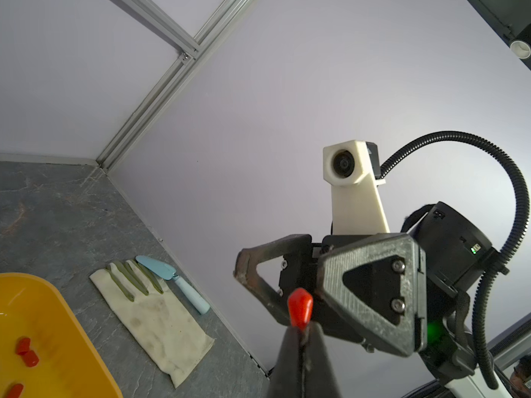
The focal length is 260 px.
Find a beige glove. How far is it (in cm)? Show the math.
Location: (165, 330)
Edge pixels: (111, 264), (196, 365)
Span in the image = √((196 − 111)² + (365 − 264)²) = 132 px
Real span ≈ 25.2 cm
Distance from the camera = focal length × real span ÷ span in the image = 260 × 25.2 ÷ 132 = 49.6 cm
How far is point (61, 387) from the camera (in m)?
0.337
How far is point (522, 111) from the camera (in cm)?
59.2
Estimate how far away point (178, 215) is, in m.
0.709
